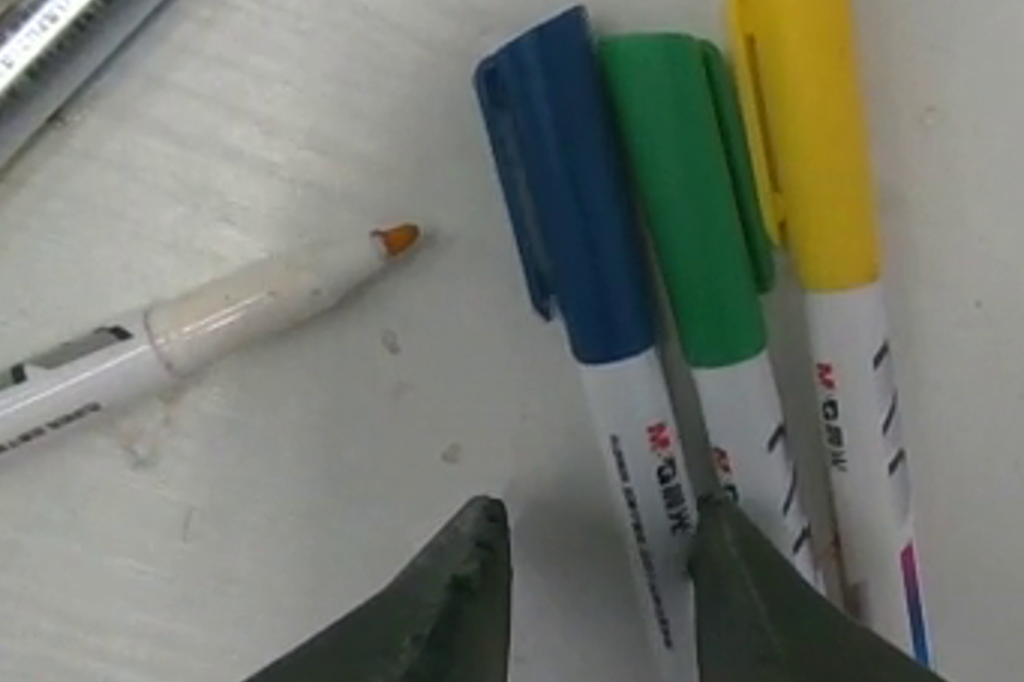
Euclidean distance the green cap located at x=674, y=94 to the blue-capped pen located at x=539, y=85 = 1.6cm
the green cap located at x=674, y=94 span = 4.0cm
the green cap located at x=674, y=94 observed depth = 13.7cm
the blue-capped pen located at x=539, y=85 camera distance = 13.4cm
